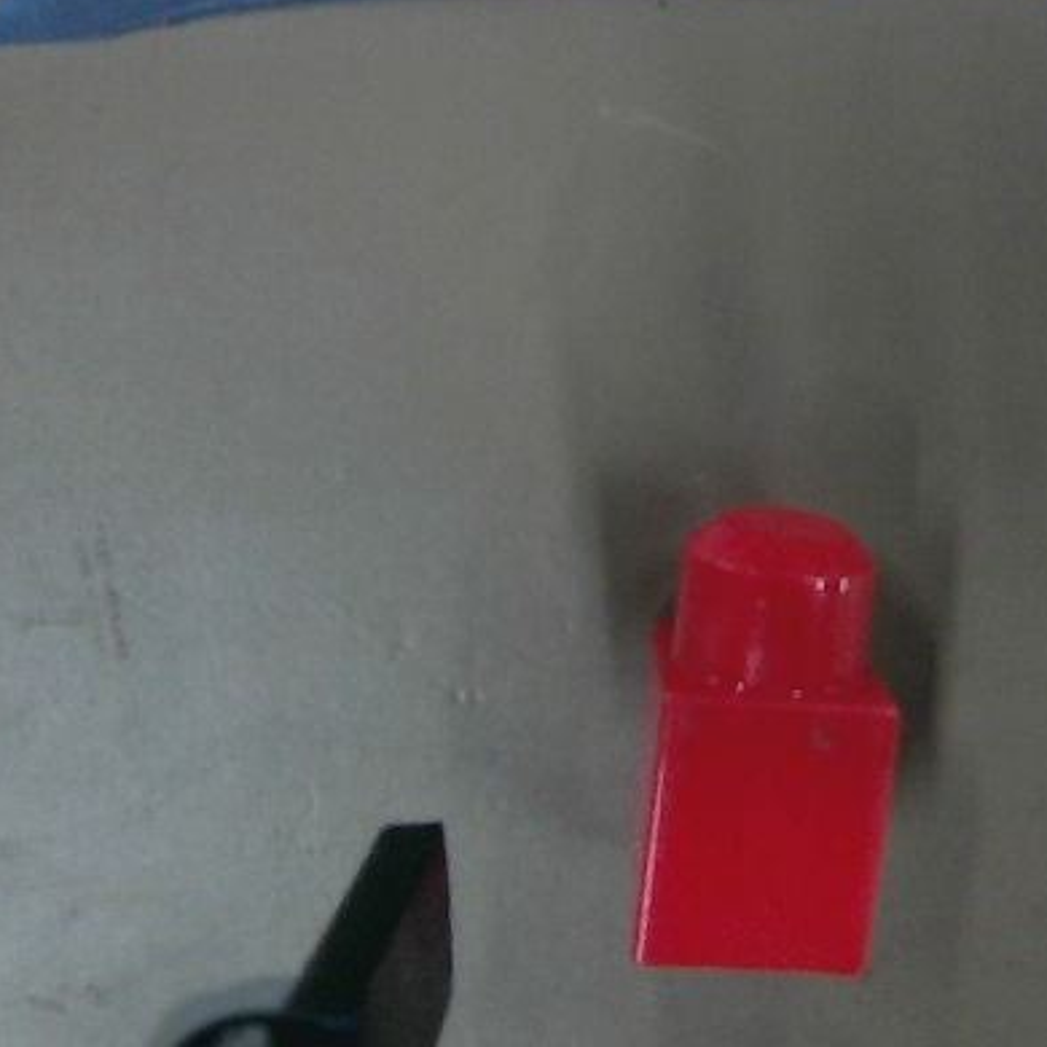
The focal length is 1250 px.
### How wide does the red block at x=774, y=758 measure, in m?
0.030 m

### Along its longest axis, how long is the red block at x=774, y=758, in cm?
6.0 cm

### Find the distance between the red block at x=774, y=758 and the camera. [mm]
159 mm

